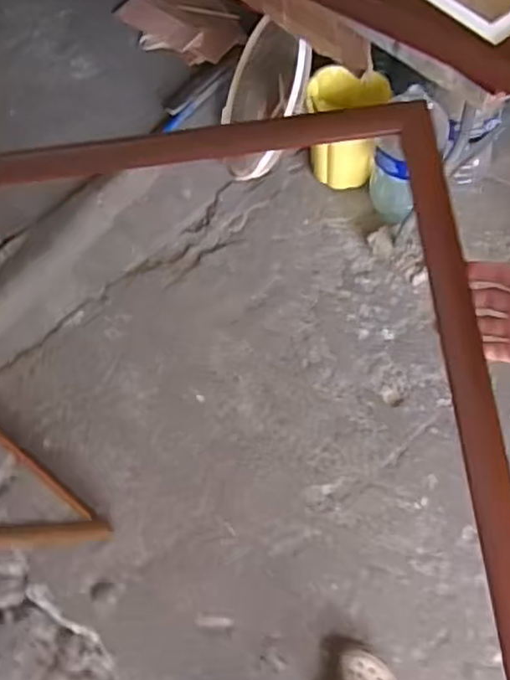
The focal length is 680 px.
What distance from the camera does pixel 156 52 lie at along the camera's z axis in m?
2.110

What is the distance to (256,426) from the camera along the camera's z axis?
1.527m

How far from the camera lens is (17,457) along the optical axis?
60.89 inches

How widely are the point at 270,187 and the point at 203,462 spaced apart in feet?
2.487

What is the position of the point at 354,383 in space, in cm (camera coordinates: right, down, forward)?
(23.1, 9.9, 155.4)

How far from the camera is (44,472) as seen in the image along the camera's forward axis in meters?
1.529

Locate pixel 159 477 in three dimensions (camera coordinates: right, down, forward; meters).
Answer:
(-0.204, 0.296, 1.495)

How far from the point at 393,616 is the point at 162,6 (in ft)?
6.235

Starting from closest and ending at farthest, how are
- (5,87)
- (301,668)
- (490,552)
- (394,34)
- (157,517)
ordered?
(490,552)
(394,34)
(301,668)
(157,517)
(5,87)

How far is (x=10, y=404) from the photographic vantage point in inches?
62.81

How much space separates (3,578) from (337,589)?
26.87 inches

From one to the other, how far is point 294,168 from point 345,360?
558 mm

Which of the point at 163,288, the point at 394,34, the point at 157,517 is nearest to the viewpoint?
the point at 394,34

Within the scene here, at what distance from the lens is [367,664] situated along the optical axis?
1.250 m

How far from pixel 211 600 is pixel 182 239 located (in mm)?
880

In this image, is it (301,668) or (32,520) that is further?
(32,520)

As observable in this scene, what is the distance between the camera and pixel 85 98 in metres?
2.046

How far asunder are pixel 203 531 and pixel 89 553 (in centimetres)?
23.9

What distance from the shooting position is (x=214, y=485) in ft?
4.822

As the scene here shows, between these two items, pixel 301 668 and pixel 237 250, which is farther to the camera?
pixel 237 250

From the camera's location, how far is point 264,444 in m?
1.505

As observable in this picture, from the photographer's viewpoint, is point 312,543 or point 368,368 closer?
point 312,543

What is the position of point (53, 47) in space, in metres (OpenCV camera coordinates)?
(-0.638, -0.929, 2.153)
